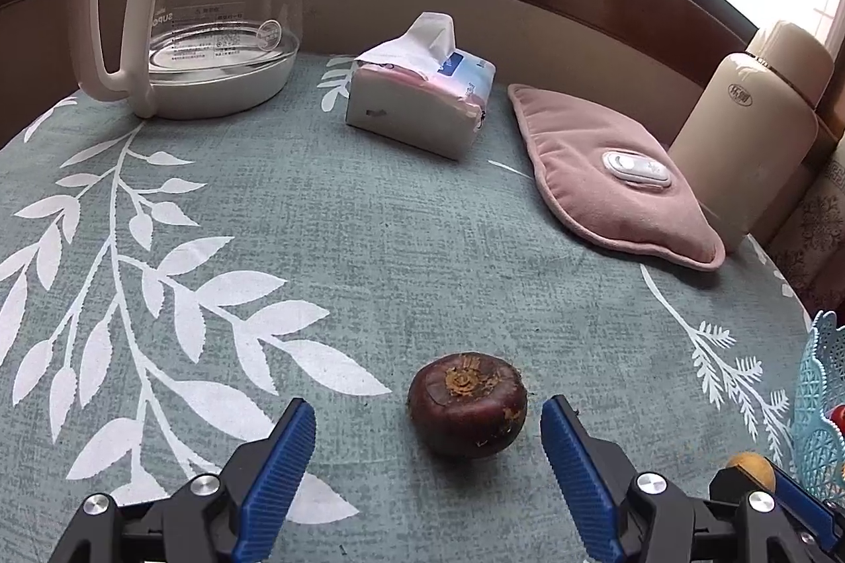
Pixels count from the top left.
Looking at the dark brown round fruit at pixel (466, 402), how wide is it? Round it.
about 4 cm
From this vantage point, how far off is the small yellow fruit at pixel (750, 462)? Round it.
about 11 cm
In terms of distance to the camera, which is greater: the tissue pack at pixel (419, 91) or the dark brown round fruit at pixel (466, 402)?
the tissue pack
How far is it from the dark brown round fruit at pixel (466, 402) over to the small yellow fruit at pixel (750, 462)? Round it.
about 12 cm
